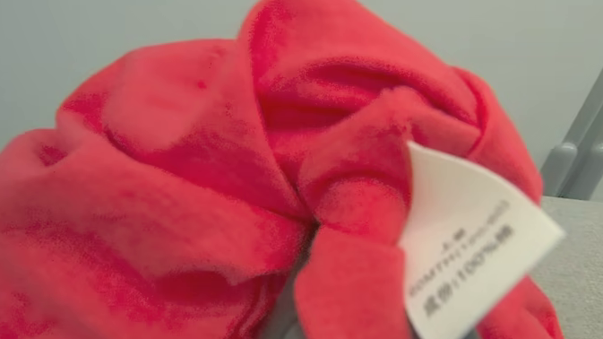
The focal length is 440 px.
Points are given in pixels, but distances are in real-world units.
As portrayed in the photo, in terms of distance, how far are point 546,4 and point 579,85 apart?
0.13 meters

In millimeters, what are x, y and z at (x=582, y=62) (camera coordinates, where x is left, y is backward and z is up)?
(-366, -538, 142)

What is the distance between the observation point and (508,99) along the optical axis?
0.58 meters

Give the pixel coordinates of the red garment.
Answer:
(140, 231)

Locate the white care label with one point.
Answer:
[471, 249]

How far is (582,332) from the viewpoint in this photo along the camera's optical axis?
0.22 m

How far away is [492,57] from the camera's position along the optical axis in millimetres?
549

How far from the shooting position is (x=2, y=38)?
23.96 inches

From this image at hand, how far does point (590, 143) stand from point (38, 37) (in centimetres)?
78.2

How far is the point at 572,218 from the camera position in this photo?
1.038ft

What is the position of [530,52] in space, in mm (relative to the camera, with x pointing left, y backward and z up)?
(-293, -538, 151)

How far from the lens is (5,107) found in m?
0.68

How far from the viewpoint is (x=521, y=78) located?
562 mm

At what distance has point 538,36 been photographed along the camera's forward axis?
524 millimetres
